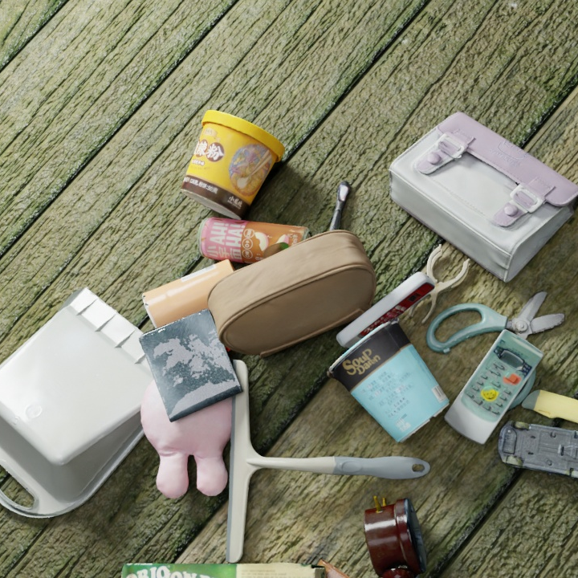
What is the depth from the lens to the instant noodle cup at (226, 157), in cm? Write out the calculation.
Edges: (250, 122), (208, 208)
Physical span parallel to the image plane ≈ 13.1 cm
Apparent span = √((250 - 208)² + (208 - 122)²) = 96 px
Focal length ≈ 740 px
Depth = focal length × physical span / apparent span = 740 × 13.1 / 96 = 101.0 cm
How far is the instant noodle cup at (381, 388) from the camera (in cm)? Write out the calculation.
Edges: (359, 339), (426, 424)
Physical span parallel to the image plane ≈ 12.8 cm
Apparent span = √((426 - 359)² + (424 - 339)²) = 108 px
Depth = focal length × physical span / apparent span = 740 × 12.8 / 108 = 87.7 cm
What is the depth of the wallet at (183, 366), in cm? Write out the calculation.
Edges: (172, 322), (206, 407)
Physical span parallel to the image plane ≈ 11.3 cm
Apparent span = √((206 - 172)² + (407 - 322)²) = 92 px
Depth = focal length × physical span / apparent span = 740 × 11.3 / 92 = 90.9 cm
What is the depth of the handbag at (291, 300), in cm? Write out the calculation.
Edges: (217, 329), (370, 261)
Physical span parallel to the image plane ≈ 20.7 cm
Apparent span = √((370 - 217)² + (329 - 261)²) = 167 px
Depth = focal length × physical span / apparent span = 740 × 20.7 / 167 = 91.7 cm
